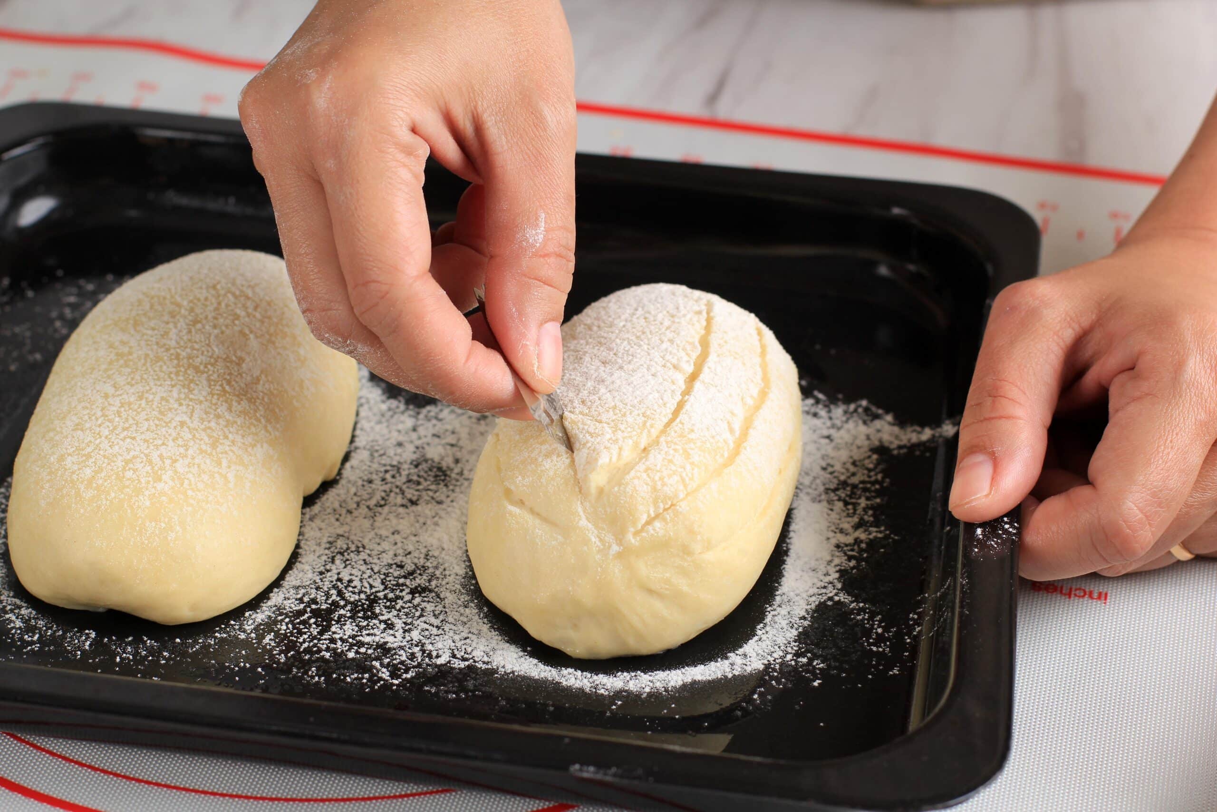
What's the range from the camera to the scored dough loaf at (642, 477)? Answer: 407 mm
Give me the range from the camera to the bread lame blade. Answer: 405 mm
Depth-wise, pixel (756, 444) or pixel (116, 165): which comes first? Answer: Pixel (756, 444)
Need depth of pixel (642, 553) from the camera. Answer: 407 mm
